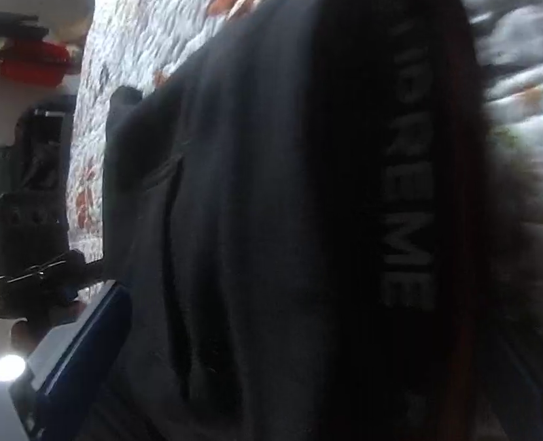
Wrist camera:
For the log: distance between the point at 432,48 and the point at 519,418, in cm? 9.8 centimeters.
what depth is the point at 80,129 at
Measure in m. 0.857 meters.
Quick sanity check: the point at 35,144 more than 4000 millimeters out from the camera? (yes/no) No.
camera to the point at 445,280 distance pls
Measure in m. 0.092 meters.
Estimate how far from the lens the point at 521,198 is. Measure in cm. 8.5 centimeters.
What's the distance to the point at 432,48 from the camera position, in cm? 8.9 centimeters.
